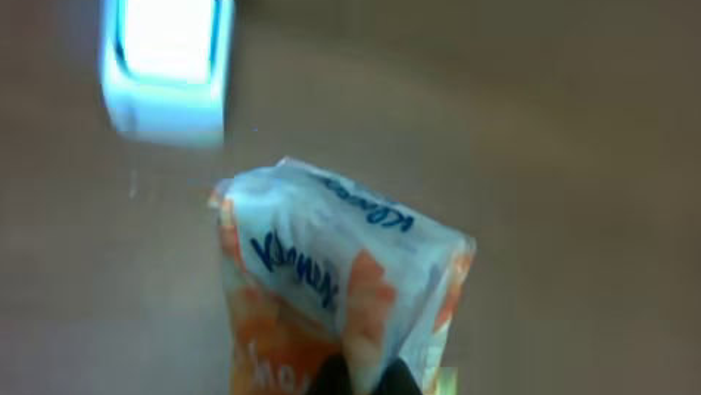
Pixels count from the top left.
the tissue pack near (333, 296) z distance from camera = 9 centimeters
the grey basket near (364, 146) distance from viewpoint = no grey basket visible
depth of the point at (672, 329) = 45 centimeters
the point at (248, 111) camera range = 44 centimeters
